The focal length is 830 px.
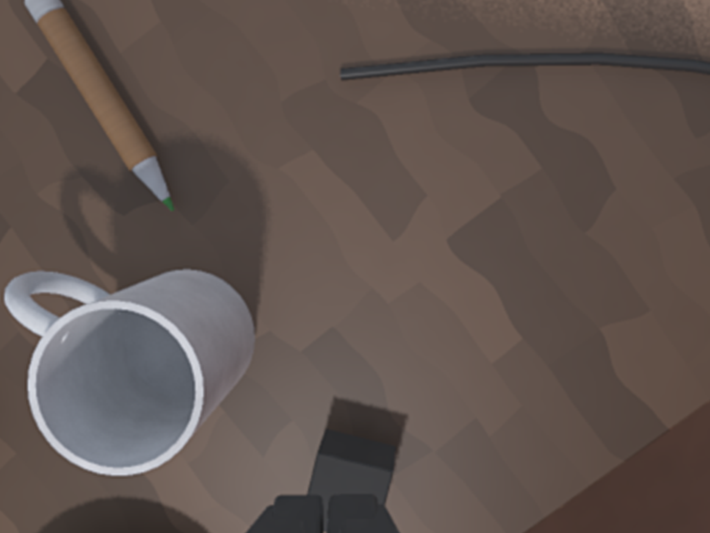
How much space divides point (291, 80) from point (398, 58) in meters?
0.056

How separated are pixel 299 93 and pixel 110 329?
15.3 centimetres

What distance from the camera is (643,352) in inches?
16.92

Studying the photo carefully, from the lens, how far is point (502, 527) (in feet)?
1.462

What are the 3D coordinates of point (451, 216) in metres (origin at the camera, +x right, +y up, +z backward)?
(0.050, 0.026, -0.429)

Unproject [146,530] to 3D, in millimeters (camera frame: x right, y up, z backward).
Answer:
(-113, -143, -460)

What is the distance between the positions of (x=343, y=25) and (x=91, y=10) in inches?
5.14

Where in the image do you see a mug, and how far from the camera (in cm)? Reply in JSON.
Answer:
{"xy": [132, 364], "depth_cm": 44.6}

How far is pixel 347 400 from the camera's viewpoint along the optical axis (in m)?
0.444

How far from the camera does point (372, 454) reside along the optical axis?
424 millimetres

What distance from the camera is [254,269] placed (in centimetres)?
44.0

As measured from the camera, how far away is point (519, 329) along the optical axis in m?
0.433

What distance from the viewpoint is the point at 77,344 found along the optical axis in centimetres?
37.9

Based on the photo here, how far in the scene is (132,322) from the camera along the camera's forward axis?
0.443m

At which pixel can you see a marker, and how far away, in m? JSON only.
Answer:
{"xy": [97, 89], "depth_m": 0.419}

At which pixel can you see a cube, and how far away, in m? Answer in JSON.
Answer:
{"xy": [351, 468], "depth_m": 0.408}
